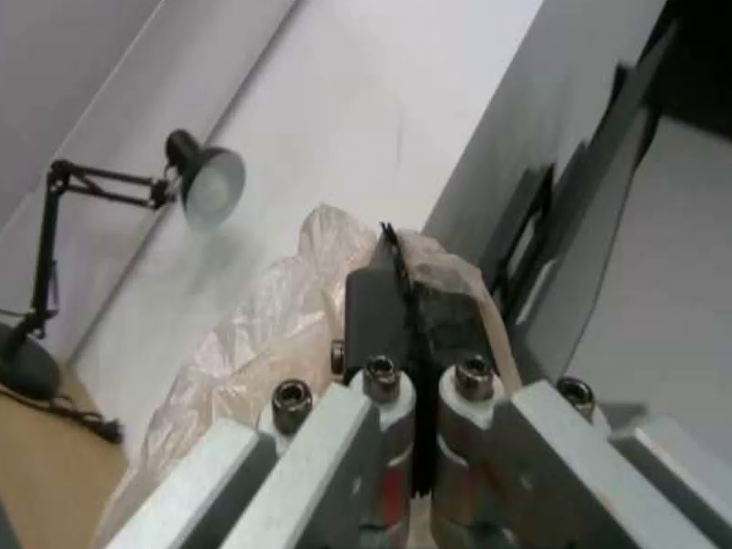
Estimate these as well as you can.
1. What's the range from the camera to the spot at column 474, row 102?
About 83 cm
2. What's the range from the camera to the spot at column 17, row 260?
About 106 cm
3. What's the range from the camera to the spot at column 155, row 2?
About 114 cm
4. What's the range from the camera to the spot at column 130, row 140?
About 106 cm
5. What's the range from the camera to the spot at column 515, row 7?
About 87 cm
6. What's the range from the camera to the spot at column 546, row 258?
About 72 cm
